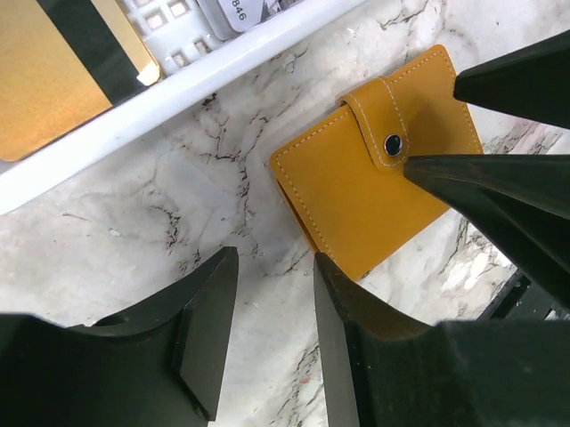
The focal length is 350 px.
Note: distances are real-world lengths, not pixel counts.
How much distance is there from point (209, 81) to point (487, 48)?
0.550 ft

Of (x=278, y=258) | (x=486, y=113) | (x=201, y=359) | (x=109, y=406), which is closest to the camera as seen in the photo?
(x=109, y=406)

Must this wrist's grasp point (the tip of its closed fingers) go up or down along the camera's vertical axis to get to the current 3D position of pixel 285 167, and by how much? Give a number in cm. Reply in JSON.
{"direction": "up", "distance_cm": 3.9}

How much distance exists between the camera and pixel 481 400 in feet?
0.093

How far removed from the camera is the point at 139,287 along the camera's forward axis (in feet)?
0.473

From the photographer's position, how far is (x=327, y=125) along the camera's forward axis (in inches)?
5.83

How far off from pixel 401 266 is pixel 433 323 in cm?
5.6

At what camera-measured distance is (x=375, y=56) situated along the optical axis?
16.1 cm

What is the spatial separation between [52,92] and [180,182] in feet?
0.169

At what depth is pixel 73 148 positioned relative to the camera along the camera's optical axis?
8.7cm

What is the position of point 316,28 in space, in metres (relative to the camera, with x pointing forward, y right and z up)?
(0.104, 0.009, 0.057)

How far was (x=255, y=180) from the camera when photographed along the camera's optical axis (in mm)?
153

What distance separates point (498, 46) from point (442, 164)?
0.117 metres

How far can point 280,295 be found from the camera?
17.3cm

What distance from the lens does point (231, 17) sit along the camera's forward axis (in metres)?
0.117

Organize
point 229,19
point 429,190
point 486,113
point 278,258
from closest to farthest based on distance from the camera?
point 229,19, point 429,190, point 278,258, point 486,113

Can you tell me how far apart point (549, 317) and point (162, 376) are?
333 millimetres

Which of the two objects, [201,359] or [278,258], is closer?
[201,359]

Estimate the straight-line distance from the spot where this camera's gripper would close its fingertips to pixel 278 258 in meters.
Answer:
0.018

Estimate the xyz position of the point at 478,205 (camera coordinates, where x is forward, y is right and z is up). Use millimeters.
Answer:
(128, 71, 4)

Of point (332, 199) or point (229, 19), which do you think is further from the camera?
point (332, 199)

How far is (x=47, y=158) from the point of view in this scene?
86 mm

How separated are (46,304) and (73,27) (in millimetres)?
99

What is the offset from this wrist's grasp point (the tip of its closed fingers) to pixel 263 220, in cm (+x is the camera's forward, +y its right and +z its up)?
(1.0, -0.5, 1.8)

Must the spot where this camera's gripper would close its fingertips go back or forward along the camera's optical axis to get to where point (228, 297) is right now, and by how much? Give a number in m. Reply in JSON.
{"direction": "back", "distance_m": 0.021}

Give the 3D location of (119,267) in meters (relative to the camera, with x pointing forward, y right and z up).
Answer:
(0.139, -0.067, -0.020)

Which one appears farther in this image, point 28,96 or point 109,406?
point 28,96
